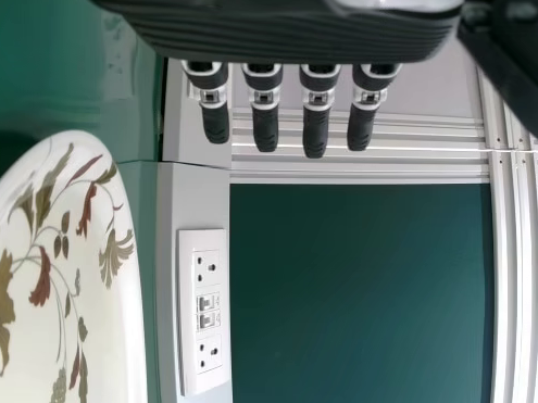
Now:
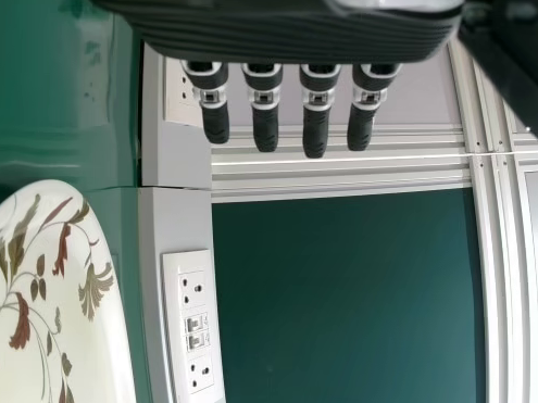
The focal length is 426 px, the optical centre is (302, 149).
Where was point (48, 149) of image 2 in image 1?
[77, 108]
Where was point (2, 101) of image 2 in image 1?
[37, 52]
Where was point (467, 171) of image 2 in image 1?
[486, 166]
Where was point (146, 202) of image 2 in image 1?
[165, 177]
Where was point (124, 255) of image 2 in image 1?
[140, 229]
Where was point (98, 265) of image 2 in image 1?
[119, 231]
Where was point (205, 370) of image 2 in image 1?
[214, 351]
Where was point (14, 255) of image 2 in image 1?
[41, 207]
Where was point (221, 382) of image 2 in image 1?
[228, 365]
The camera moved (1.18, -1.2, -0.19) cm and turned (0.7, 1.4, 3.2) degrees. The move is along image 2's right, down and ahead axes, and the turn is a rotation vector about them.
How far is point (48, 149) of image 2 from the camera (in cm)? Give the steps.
Same point in image 1: (77, 108)
Lens distortion: too large to triangulate
Estimated depth ≈ 19.9 cm
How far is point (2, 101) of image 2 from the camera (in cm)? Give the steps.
Same point in image 1: (37, 52)
Lens distortion: too large to triangulate
Estimated depth ≈ 15.3 cm
